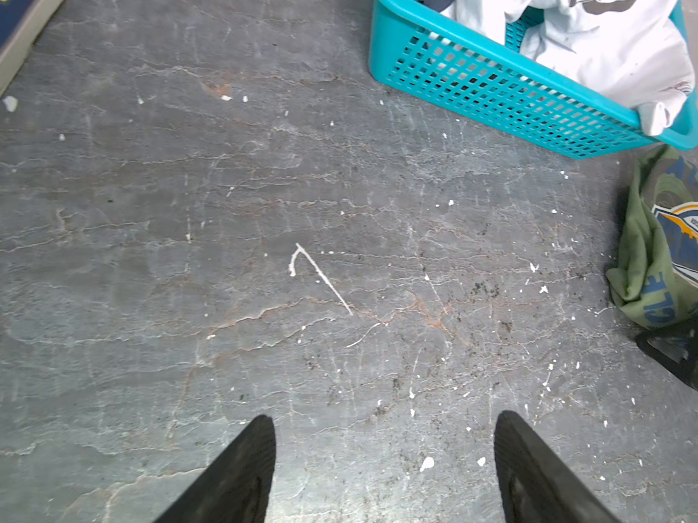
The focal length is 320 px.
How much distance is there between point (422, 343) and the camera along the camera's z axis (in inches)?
10.70

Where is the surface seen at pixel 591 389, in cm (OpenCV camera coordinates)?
(25.0, 12.4, 30.4)

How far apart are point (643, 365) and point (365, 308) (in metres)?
0.334

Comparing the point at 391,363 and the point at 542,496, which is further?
the point at 391,363

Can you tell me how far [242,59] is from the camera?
0.289 metres

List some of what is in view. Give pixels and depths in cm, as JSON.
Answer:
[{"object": "teal basket", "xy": [499, 90], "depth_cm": 27.4}]

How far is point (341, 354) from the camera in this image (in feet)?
0.834

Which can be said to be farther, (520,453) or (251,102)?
(251,102)

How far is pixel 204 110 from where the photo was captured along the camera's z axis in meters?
0.272

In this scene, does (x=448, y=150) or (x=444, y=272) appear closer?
(x=444, y=272)

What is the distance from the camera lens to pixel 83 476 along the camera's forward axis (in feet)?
0.680

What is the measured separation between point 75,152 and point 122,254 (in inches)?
2.95

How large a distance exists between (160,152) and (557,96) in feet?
1.075

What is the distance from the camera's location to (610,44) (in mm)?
299

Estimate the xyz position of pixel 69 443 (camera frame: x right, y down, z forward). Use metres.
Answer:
(-0.161, 0.100, 0.209)

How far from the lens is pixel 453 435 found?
0.261 m

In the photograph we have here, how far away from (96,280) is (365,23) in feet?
1.048

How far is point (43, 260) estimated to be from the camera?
227mm
